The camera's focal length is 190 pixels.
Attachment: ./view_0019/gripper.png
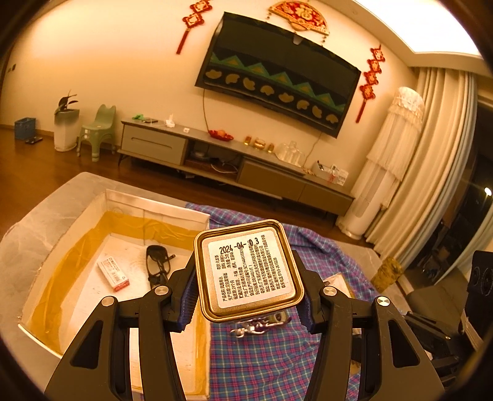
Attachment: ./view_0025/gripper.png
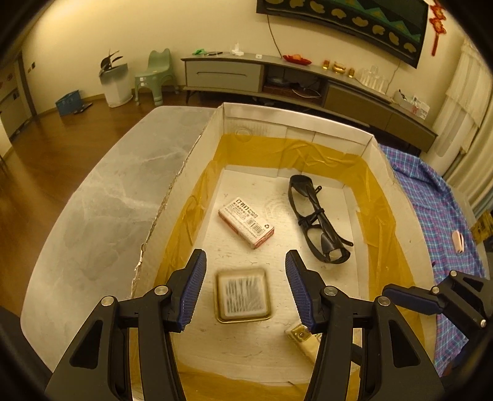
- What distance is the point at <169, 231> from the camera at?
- ~13.4 cm
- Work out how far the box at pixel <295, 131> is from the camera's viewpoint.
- ~23.9 cm
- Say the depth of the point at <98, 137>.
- ~118.8 cm
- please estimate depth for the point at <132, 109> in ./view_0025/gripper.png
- ~145.9 cm
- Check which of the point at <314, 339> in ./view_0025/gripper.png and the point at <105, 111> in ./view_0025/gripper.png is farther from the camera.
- the point at <105, 111> in ./view_0025/gripper.png
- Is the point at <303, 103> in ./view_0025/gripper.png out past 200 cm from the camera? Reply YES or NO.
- NO
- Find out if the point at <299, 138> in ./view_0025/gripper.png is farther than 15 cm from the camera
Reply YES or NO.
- YES
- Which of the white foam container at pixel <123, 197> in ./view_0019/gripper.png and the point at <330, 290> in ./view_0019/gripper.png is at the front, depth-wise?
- the point at <330, 290> in ./view_0019/gripper.png
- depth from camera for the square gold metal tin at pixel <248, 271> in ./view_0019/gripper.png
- ~8.2 cm
